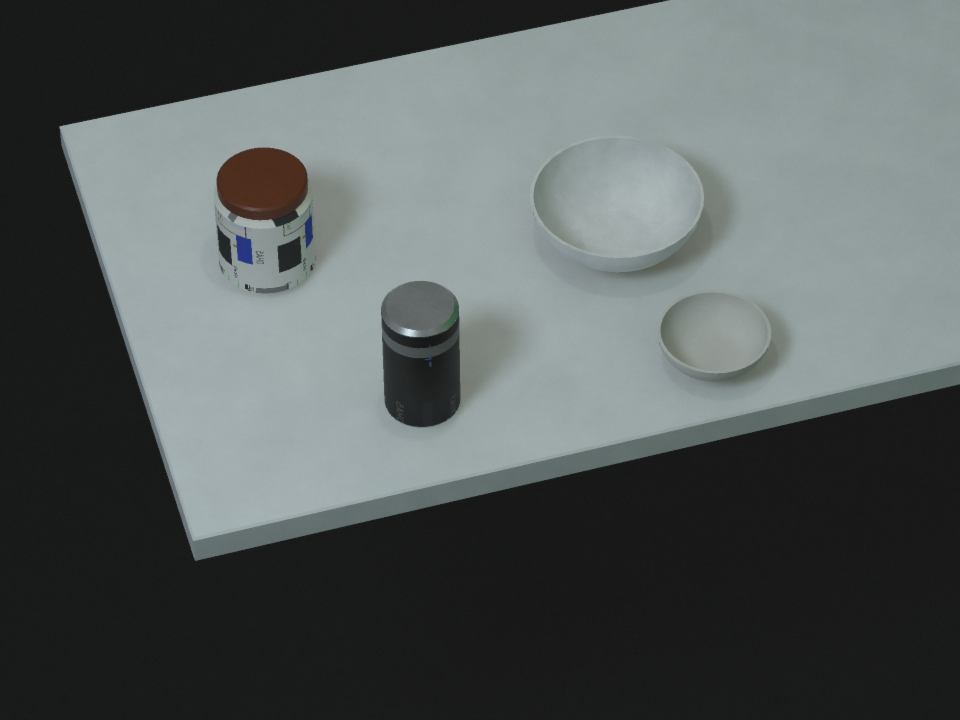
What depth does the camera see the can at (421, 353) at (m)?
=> The can at (421, 353) sits about 3.14m away.
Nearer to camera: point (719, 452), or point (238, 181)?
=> Point (238, 181) is closer to the camera.
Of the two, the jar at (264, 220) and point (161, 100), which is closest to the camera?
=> That's the jar at (264, 220).
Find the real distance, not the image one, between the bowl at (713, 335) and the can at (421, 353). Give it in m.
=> It comes to 0.29m.
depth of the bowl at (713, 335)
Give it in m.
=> I'd say 3.28m.
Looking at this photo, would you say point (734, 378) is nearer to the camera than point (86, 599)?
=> yes
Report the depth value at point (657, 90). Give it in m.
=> Depth: 3.50m.
